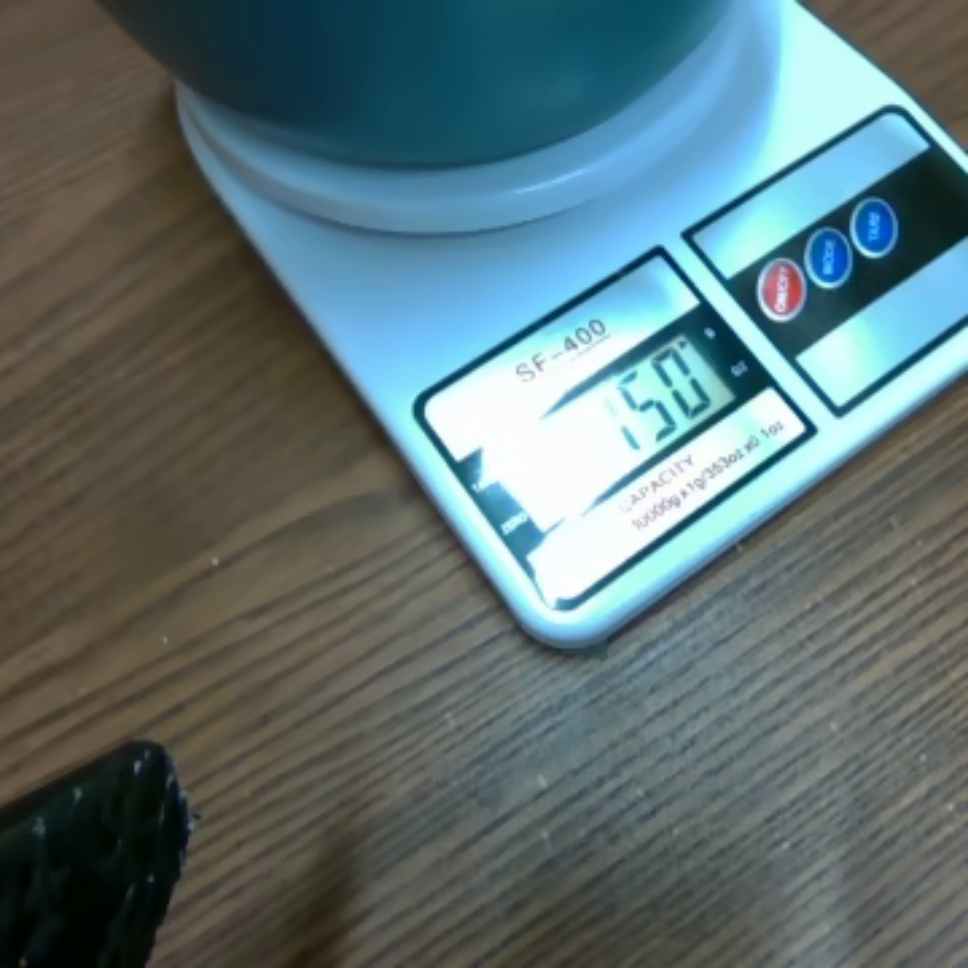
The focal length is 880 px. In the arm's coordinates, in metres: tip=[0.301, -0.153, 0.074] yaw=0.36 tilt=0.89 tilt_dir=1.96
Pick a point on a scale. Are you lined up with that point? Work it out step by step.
Scale: pixel (877, 270)
Spot straight below the gripper: (617, 836)
Gap right in the image ≈ 0.058 m
Gap up in the image ≈ 0.119 m
Image right, in the arm's axes = (cos(yaw), sin(yaw)) = (cos(0.36), sin(0.36)) = (0.936, 0.352)
Image up, in the arm's axes = (-sin(yaw), cos(yaw)) = (-0.352, 0.936)
Move = gap right × image right + gap up × image up = 0.058 × (0.936, 0.352) + 0.119 × (-0.352, 0.936) = (0.012, 0.132) m
Target = tip + move = (0.301, -0.153) + (0.012, 0.132) = (0.313, -0.021) m
Distance to move = √(0.012² + 0.132²) = 0.133 m
Lined up (within 0.02 m)? 0.133 ≥ 0.02, so no
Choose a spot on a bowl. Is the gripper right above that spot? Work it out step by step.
Bowl: pixel (423, 57)
Spot straight below the gripper: (617, 836)
Gap right in the image ≈ -0.032 m
Gap up in the image ≈ 0.116 m
Image right, in the arm's axes = (cos(yaw), sin(yaw)) = (cos(0.36), sin(0.36)) = (0.936, 0.352)
Image up, in the arm's axes = (-sin(yaw), cos(yaw)) = (-0.352, 0.936)
Move = gap right × image right + gap up × image up = -0.032 × (0.936, 0.352) + 0.116 × (-0.352, 0.936) = (-0.071, 0.097) m
Target = tip + move = (0.301, -0.153) + (-0.071, 0.097) = (0.230, -0.056) m
Distance to move = √((-0.071)² + 0.097²) = 0.120 m
Lined up (within 0.02 m)? 0.120 ≥ 0.02, so no
